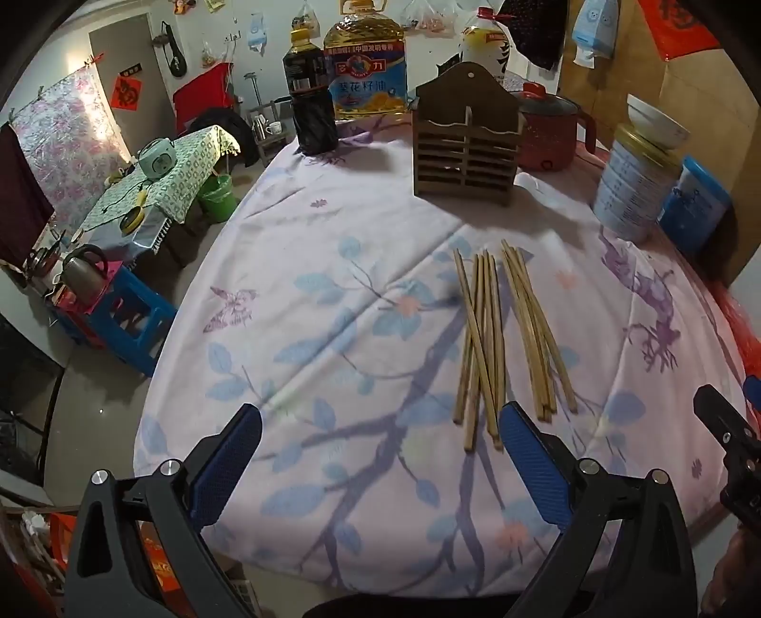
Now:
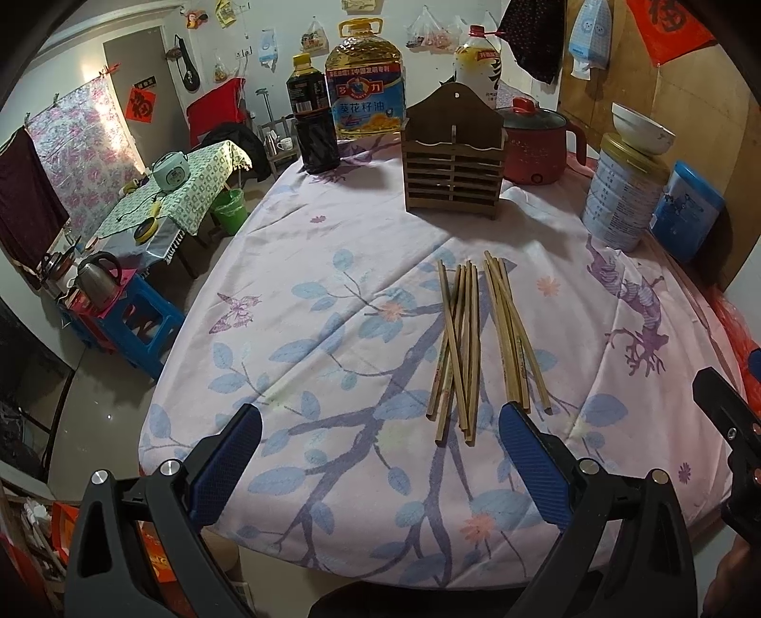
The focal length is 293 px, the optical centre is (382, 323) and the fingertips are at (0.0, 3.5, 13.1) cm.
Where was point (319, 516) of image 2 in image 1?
[344, 537]
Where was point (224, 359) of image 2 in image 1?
[222, 363]
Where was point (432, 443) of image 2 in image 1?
[461, 451]
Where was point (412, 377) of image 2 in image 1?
[435, 379]
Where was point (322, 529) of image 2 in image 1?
[348, 550]
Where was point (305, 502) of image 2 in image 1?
[327, 523]
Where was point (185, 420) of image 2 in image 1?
[181, 435]
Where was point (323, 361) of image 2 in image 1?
[335, 362]
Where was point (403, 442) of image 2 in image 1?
[429, 451]
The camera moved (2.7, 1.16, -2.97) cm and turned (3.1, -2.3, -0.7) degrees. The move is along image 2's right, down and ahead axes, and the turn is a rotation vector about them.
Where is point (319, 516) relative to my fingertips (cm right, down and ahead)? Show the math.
Match in image 1: (344, 537)
Lens distortion: too large to triangulate
Estimated depth ≈ 19.6 cm
Right of the camera ≈ -5.1 cm
Down from the camera ≈ 15.6 cm
From the fingertips = (right, down, depth) - fingertips = (-5.1, 15.6, 19.6) - (0.0, 3.5, 13.1) = (-5.1, 12.1, 6.5) cm
Is that point where the fingertips would close? no
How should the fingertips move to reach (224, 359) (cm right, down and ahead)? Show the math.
Match in image 1: (222, 363)
Lens distortion: large, but it mostly cancels out here
Corrected for the turn = (222, 363) rotated by (-3.1, 2.3, 0.7) degrees = (235, 376)
Parallax in y = 376 - 359 = 17 px
Pixels from centre = 376 - 323 = 53 px
Depth = (focal length * move down - pixels from centre * move ahead) / parallax = (293 * 1.16 - 53 * (-2.97)) / 17 = (339.88 - (-157.41)) / 17 = 497.29 / 17 = 29.3 cm
Right of the camera ≈ -17.7 cm
Down from the camera ≈ 4.0 cm
From the fingertips = (right, down, depth) - fingertips = (-17.7, 4.0, 29.3) - (0.0, 3.5, 13.1) = (-17.7, 0.5, 16.2) cm
Is that point where the fingertips would close? no
